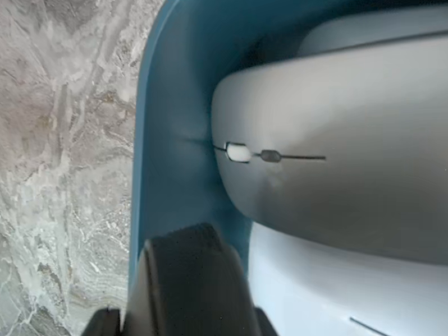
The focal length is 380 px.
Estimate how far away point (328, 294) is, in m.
0.134
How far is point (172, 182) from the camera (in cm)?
15.4
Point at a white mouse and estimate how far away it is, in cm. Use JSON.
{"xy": [414, 149], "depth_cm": 9.6}
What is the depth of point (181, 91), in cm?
15.1
